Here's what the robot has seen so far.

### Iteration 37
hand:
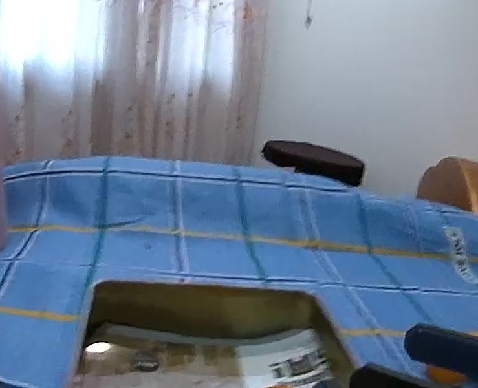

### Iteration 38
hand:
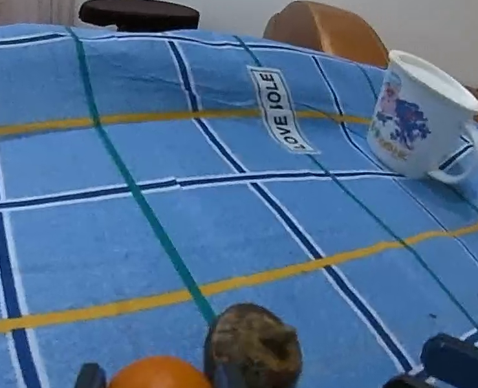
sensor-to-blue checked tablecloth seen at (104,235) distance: 18 cm
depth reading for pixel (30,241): 16 cm
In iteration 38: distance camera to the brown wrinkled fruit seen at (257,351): 13 cm
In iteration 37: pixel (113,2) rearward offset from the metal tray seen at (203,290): 103 cm
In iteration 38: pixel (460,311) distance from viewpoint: 21 cm
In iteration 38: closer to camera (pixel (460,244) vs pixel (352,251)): Pixel (352,251)
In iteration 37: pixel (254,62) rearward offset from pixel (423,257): 195 cm
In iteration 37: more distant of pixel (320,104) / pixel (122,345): Pixel (320,104)
